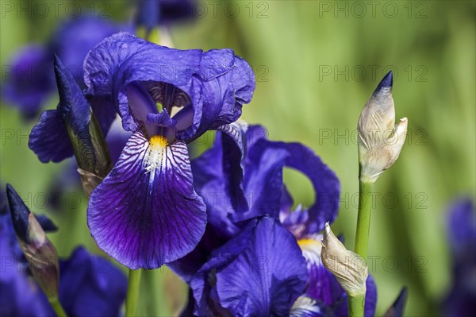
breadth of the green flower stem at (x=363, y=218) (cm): 0.7
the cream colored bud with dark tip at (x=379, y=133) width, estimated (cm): 2.7
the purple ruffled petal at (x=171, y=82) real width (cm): 4.8
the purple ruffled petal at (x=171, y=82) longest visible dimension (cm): 9.3
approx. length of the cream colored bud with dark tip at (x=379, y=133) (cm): 6.3
